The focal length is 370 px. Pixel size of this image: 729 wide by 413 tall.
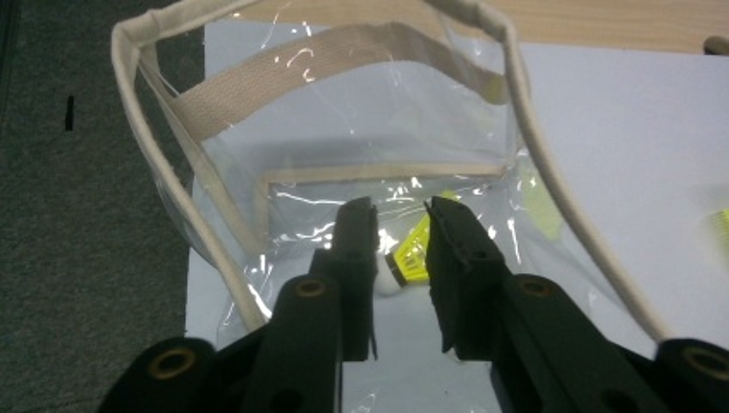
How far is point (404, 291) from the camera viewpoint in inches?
10.76

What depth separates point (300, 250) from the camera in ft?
0.891

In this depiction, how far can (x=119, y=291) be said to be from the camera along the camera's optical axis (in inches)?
35.28

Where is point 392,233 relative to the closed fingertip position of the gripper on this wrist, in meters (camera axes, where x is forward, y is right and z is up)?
(0.172, 0.012, -0.014)

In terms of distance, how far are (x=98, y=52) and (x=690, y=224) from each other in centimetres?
134.3

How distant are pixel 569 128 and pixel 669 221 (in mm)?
119

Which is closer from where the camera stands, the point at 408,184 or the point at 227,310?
the point at 227,310

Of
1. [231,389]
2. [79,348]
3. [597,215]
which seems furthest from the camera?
[79,348]

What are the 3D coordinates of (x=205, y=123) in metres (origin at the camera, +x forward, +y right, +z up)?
(0.184, -0.078, 0.041)

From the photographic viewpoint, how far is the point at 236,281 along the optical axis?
89 millimetres

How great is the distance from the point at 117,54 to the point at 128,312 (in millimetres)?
944

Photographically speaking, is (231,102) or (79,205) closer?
(231,102)

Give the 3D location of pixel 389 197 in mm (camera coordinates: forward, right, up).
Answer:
(290, 20, 7)

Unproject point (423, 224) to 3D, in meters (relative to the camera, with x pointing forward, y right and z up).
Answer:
(0.284, 0.046, -0.014)

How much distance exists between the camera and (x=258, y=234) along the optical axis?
26.2 centimetres

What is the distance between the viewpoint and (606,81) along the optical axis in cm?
35.6

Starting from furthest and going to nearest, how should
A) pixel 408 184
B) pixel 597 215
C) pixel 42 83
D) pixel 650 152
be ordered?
pixel 42 83, pixel 650 152, pixel 597 215, pixel 408 184

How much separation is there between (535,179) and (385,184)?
0.432ft

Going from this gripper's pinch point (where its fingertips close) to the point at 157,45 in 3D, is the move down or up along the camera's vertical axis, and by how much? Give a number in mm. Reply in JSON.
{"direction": "up", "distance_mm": 75}

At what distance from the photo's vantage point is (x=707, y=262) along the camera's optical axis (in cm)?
32.2

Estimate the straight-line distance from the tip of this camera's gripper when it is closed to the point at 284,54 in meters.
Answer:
0.130

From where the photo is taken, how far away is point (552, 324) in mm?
60

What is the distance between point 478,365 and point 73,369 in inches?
38.56

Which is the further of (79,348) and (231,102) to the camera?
(79,348)

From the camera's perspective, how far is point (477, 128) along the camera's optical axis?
0.320 meters

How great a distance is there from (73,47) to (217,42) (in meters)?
1.055

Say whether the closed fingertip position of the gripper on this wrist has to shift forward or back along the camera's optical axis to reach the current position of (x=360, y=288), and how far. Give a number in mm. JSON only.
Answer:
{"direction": "back", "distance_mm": 33}
